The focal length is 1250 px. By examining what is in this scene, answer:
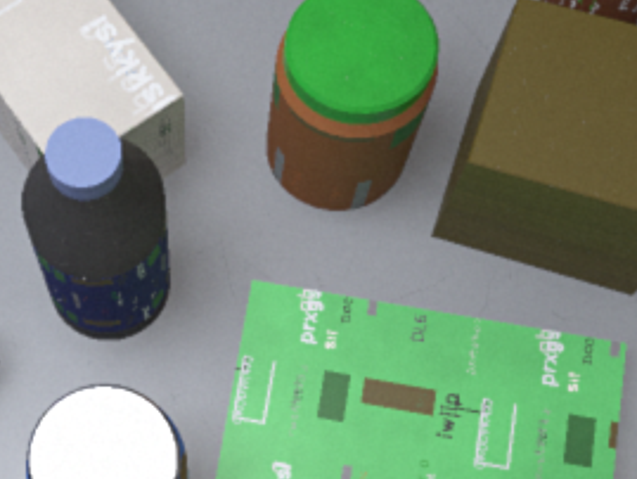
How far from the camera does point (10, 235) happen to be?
0.63 metres

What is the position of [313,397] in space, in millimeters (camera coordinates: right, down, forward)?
(-2, 76, 606)

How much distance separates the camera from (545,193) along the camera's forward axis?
1.891 ft

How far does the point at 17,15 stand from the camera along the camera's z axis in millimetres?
591

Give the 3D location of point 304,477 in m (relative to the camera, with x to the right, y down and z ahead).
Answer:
(-0.006, 0.112, 0.592)

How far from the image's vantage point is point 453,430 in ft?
1.99

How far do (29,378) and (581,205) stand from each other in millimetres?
269

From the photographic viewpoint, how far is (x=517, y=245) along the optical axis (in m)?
0.63

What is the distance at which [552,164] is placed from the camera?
572mm

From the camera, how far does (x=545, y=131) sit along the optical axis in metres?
0.58

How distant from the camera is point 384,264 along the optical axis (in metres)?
0.65
